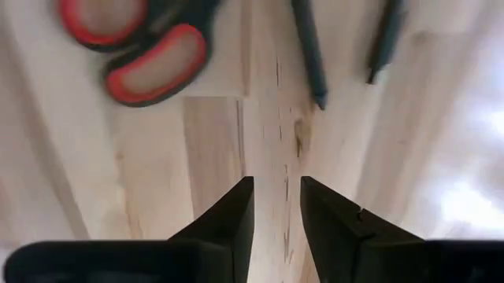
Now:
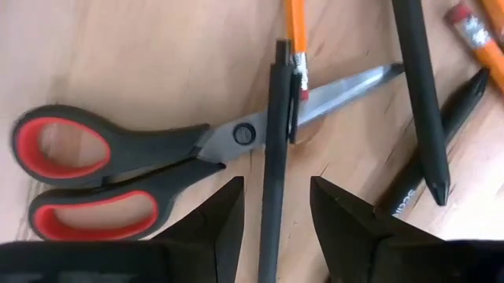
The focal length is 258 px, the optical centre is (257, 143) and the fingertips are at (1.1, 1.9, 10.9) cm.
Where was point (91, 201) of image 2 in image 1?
[146, 54]
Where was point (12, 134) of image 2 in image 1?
[60, 6]
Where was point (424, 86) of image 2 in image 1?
out of view
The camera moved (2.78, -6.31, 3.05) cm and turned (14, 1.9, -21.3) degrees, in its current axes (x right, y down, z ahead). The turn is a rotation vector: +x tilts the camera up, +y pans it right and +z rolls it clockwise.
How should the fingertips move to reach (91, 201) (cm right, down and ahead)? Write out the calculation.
In image 1: (146, 54)
Lens distortion: small
Without the rotation = (146, 54) rotated by (-14, -1.9, 21.3) degrees = (171, 85)
Disparity in y = 85 − 201 = -116 px
Pixels from centre = 85 − 143 = -58 px
Depth = (focal length × move down − pixels from centre × move ahead) ÷ disparity = (258 × (-6.31) − (-58) × 3.05) ÷ (-116) = (-1627.98 − (-176.9)) ÷ (-116) = -1451.08 ÷ (-116) = 12.5 cm
Right of the camera = (x − centre x) × depth ÷ focal length = (91 − 257) × 12.5 ÷ 258 = -8.0 cm
Down from the camera = (y − centre y) × depth ÷ focal length = (201 − 143) × 12.5 ÷ 258 = 2.8 cm
From the fingertips = (right, down, depth) − fingertips = (-8.0, 2.8, 12.5) − (1.1, 1.9, 10.9) = (-9.1, 0.9, 1.6) cm
Is that point where the fingertips would close? no
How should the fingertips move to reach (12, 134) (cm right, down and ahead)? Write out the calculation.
In image 1: (60, 6)
Lens distortion: small
Without the rotation = (60, 6) rotated by (-14, -1.9, 21.3) degrees = (118, 20)
Disparity in y = 20 − 134 = -114 px
Pixels from centre = 20 − 143 = -123 px
Depth = (focal length × move down − pixels from centre × move ahead) ÷ disparity = (258 × (-6.31) − (-123) × 3.05) ÷ (-114) = (-1627.98 − (-375.15)) ÷ (-114) = -1252.83 ÷ (-114) = 11.0 cm
Right of the camera ≈ -10.6 cm
Down from the camera ≈ -0.4 cm
From the fingertips = (right, down, depth) − fingertips = (-10.6, -0.4, 11.0) − (1.1, 1.9, 10.9) = (-11.7, -2.3, 0.1) cm
Is that point where the fingertips would close? no
